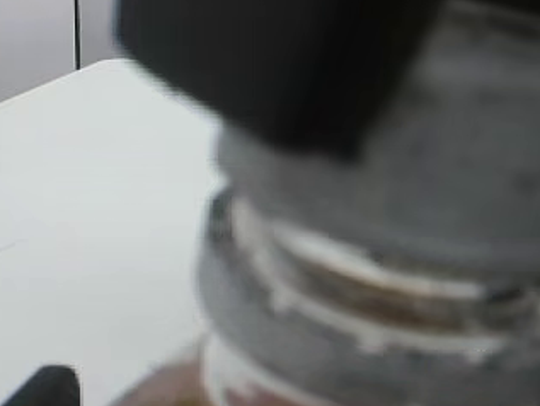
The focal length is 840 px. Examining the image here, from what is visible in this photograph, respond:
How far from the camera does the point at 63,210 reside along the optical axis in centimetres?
47.5

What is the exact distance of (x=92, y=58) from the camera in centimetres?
79.4

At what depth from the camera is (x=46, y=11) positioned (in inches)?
29.37

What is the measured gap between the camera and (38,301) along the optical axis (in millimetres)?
393

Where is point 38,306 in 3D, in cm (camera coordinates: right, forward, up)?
(-10.7, 38.9, -4.7)

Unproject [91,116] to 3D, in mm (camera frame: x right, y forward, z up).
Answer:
(-129, 604, 62)

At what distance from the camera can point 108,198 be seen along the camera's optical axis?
492mm

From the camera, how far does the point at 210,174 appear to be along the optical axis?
531mm

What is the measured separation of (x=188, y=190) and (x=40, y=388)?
400mm

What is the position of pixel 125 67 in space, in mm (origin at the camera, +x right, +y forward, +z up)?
(-124, 714, 116)

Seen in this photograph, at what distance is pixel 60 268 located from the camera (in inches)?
16.54

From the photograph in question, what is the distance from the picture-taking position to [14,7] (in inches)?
28.00

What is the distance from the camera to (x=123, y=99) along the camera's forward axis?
64.1 centimetres
